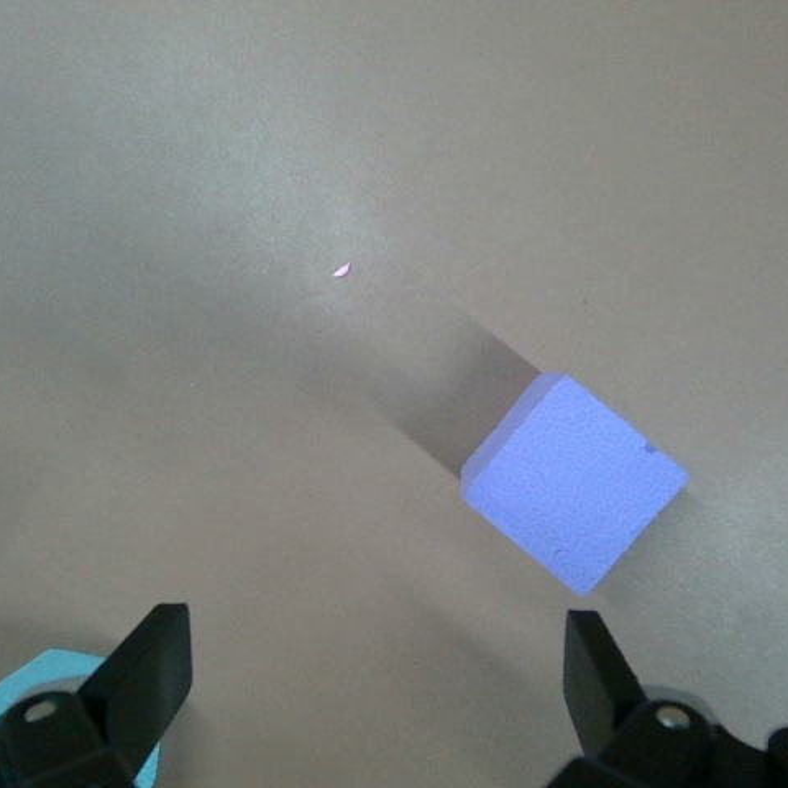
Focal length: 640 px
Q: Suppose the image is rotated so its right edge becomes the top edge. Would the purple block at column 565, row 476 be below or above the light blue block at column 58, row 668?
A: Above
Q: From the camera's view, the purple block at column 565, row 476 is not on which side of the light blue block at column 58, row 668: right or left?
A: Left
